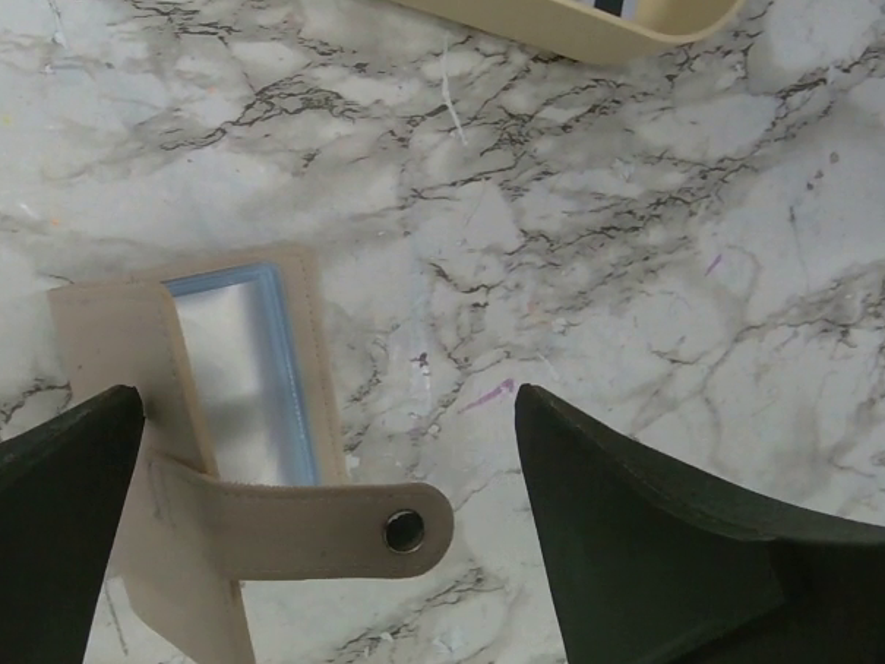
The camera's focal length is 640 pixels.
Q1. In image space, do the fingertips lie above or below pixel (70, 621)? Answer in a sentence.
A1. In the picture, the fingertips are above pixel (70, 621).

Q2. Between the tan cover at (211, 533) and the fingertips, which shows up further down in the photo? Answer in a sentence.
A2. The tan cover at (211, 533) is further down in the photo.

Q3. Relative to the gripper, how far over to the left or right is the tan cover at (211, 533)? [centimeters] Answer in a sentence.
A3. The TCP must translate sideways to align with the tan cover at (211, 533), by 2.5 centimetres to the left.

